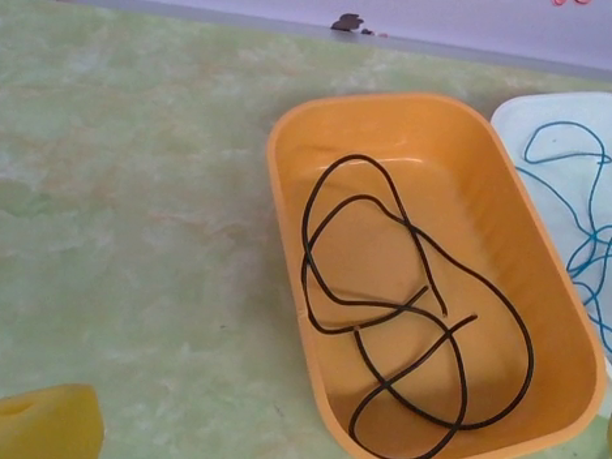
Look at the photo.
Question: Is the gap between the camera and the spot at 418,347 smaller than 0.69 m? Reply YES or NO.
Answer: YES

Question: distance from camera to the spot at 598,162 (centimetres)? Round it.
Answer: The spot at 598,162 sits about 43 cm away.

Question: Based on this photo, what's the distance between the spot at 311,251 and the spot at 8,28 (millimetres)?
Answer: roughly 328 mm

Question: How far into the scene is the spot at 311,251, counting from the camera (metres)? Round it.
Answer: About 0.36 m.

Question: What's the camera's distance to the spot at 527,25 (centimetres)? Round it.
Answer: 51 cm from the camera.

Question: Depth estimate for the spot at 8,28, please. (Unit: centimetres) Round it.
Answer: About 45 cm.

